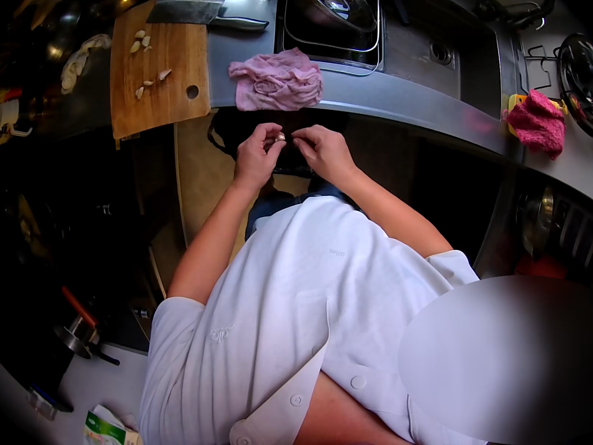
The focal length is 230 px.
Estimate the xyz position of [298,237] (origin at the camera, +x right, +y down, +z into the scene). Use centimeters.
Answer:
(0.3, 1.9, 28.5)

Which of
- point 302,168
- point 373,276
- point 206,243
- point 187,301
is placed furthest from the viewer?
point 302,168

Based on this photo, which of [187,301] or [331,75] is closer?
[187,301]

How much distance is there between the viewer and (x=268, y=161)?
1.353 ft

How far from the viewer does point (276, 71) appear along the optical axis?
14.58 inches

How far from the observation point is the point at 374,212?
0.39 metres

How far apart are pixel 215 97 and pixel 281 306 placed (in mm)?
420

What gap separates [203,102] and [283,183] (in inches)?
37.12

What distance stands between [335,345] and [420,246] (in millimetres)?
252

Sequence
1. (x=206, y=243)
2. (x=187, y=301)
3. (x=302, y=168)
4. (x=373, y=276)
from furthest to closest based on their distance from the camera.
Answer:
1. (x=302, y=168)
2. (x=206, y=243)
3. (x=187, y=301)
4. (x=373, y=276)

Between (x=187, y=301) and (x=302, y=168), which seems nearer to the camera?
(x=187, y=301)

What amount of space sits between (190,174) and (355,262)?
1.22 metres

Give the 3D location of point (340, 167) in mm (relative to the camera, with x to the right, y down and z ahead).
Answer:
(79, -99, 393)

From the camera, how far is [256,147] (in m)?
0.39

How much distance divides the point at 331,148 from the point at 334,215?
13.2cm

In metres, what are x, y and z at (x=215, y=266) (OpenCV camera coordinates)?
(-0.134, 0.074, 0.359)

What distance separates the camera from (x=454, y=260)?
28.0cm

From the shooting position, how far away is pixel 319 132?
38.3 cm

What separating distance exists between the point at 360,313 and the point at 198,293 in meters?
0.25

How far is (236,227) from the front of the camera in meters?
0.40

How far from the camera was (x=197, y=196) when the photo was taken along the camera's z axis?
1281 mm

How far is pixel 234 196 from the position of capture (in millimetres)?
393

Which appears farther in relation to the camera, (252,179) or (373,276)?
(252,179)
